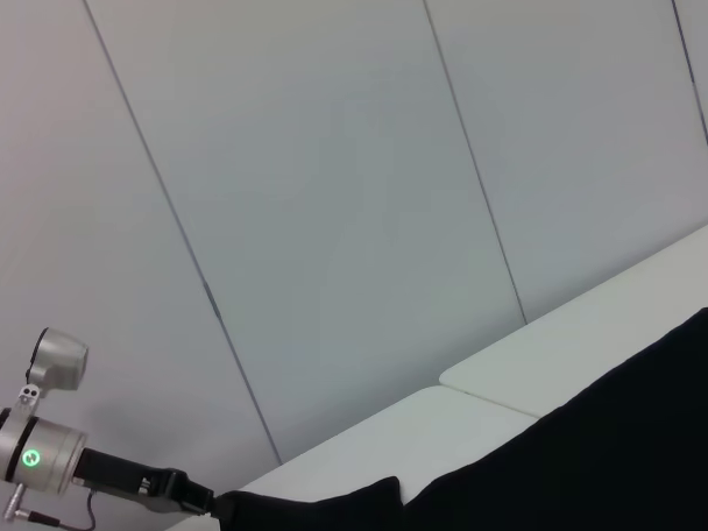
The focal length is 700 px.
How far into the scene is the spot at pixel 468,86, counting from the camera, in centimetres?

roughly 91.8 cm

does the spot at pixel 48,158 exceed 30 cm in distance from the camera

yep

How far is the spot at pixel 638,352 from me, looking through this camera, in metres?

roughly 0.753 m

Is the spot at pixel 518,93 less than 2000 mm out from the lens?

yep

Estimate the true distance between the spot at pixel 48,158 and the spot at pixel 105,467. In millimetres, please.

roughly 345 mm

